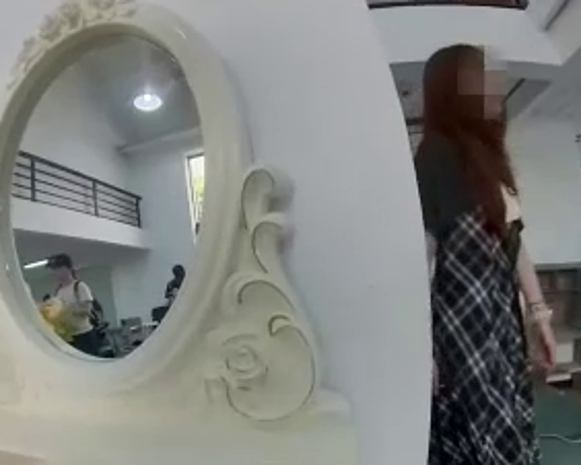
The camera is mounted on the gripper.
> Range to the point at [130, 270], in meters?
0.438m
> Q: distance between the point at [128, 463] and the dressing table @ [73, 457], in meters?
0.095m
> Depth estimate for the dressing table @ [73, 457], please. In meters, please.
0.262m
